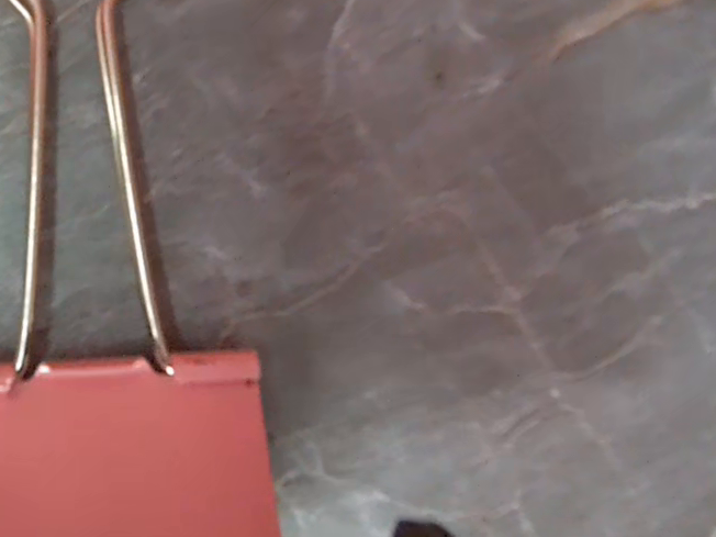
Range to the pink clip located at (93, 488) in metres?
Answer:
Its depth is about 0.102 m.
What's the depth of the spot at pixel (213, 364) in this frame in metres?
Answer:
0.113 m or so.
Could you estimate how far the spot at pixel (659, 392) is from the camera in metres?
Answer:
Around 0.141 m.
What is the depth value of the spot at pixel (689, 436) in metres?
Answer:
About 0.144 m.
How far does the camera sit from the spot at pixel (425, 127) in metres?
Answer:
About 0.124 m.
